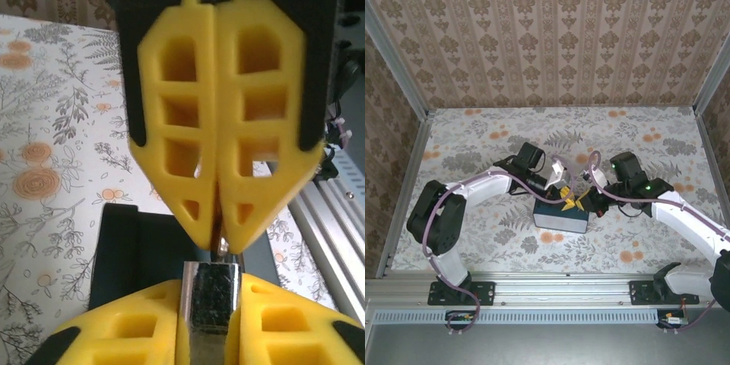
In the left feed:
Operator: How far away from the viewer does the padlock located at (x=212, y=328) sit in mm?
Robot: Approximately 72 millimetres
